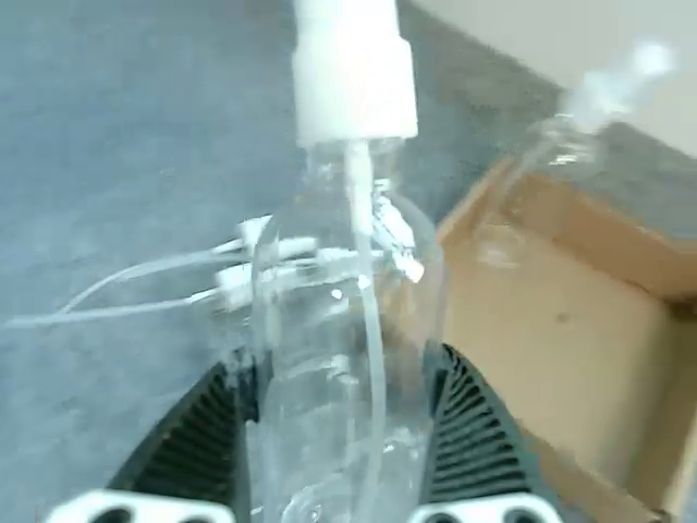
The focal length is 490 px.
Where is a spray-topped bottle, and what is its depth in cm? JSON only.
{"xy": [560, 147], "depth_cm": 24.2}
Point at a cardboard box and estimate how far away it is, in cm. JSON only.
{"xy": [582, 332], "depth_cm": 28.7}
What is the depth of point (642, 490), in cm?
21.7
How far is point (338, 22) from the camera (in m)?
0.10
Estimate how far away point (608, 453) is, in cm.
24.7
